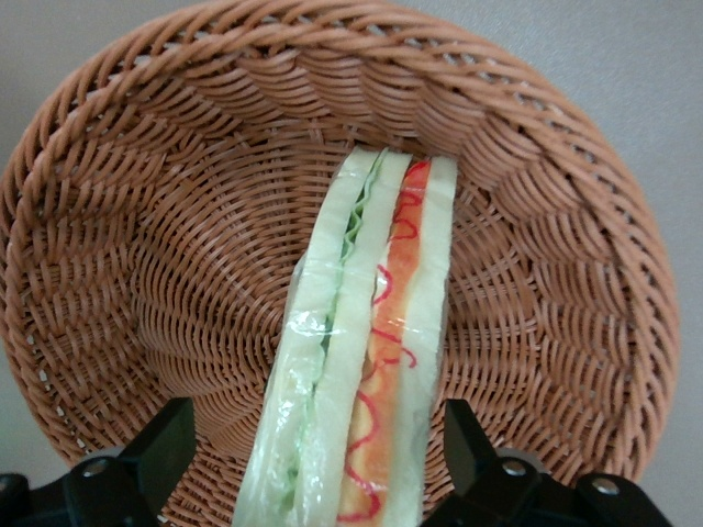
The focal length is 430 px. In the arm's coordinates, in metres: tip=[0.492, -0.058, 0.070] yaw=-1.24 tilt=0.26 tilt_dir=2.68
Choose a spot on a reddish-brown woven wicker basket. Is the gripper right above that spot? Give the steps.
Reddish-brown woven wicker basket: at (165, 253)
Going straight down, the gripper lands at: (350, 334)
Gap right in the image ≈ -0.097 m
Gap up in the image ≈ 0.039 m
Image right, in the arm's axes = (cos(yaw), sin(yaw)) = (cos(-1.24), sin(-1.24)) = (0.325, -0.946)
Image up, in the arm's axes = (-sin(yaw), cos(yaw)) = (0.946, 0.325)
Move = gap right × image right + gap up × image up = -0.097 × (0.325, -0.946) + 0.039 × (0.946, 0.325) = (0.005, 0.104) m
Target = tip + move = (0.492, -0.058) + (0.005, 0.104) = (0.497, 0.046) m
Length of the move = √(0.005² + 0.104²) = 0.104 m
Lined up (within 0.02 m)? 0.104 ≥ 0.02, so no
